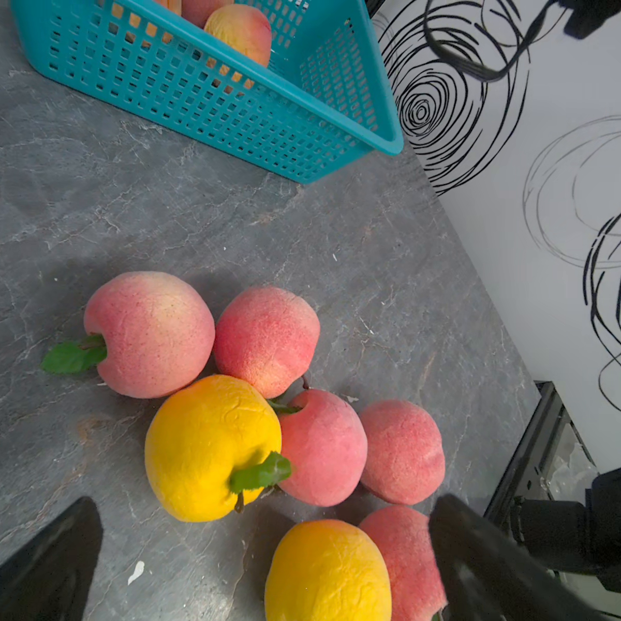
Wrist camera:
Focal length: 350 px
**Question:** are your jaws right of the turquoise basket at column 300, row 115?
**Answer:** no

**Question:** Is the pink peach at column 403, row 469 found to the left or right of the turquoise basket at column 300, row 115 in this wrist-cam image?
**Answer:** right

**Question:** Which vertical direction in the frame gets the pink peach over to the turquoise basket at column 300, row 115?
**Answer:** up

